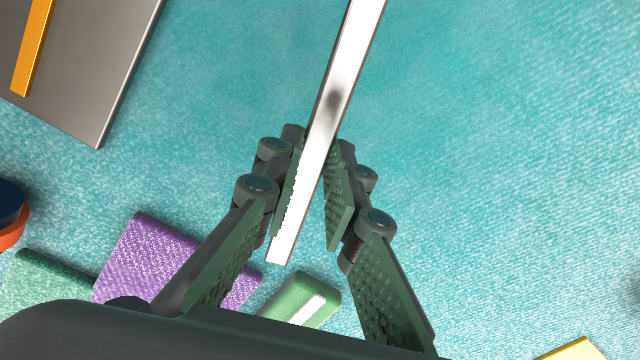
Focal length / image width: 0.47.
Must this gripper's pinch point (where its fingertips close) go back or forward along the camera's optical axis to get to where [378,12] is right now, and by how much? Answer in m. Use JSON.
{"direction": "back", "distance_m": 0.024}

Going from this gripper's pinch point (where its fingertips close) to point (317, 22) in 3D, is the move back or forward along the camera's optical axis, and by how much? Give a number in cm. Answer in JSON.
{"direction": "forward", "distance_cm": 11.5}

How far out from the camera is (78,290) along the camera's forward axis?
41.8 centimetres

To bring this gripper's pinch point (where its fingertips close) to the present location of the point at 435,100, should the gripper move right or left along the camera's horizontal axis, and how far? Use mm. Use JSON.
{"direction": "right", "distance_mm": 122}

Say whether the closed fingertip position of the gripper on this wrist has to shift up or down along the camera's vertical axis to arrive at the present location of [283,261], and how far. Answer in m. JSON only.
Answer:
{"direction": "down", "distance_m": 0.066}

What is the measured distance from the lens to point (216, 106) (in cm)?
32.1

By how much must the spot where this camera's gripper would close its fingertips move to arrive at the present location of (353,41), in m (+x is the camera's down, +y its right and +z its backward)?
(-0.060, 0.020, 0.018)

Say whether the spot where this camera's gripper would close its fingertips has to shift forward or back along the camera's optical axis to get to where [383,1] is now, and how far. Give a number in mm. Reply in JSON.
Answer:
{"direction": "back", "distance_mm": 26}

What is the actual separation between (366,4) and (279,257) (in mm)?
163

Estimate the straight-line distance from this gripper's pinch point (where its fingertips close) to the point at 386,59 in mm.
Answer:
182

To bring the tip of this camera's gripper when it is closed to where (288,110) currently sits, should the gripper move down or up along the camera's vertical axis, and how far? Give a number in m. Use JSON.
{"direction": "up", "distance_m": 0.064}

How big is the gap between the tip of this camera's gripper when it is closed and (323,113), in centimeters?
2.9

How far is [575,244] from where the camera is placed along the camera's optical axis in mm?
406

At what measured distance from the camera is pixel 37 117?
316mm

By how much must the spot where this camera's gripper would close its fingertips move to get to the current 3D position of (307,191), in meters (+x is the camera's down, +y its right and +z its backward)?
(0.015, -0.004, -0.023)

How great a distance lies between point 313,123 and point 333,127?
1.1 centimetres

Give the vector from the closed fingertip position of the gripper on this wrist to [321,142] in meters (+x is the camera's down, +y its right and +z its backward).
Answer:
(-0.013, 0.004, -0.007)

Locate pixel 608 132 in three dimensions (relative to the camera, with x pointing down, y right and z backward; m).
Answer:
(-0.051, 0.310, -0.334)

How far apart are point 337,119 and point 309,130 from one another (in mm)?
17

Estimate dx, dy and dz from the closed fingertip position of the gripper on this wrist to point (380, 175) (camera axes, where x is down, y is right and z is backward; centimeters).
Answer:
(0.3, 7.3, -18.9)
